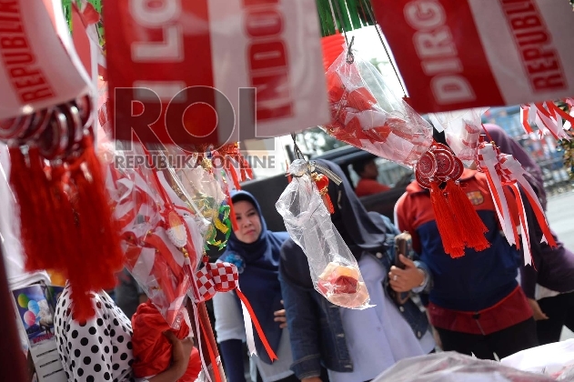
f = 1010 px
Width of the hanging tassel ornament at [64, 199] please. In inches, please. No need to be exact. 3 in
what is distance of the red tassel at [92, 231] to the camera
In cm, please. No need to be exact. 87 cm
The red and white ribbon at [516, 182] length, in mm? 160 mm
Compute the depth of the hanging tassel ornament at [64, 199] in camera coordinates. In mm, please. 880 mm
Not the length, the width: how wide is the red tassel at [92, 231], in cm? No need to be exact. 4 cm
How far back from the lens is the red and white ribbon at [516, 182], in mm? 1291 mm
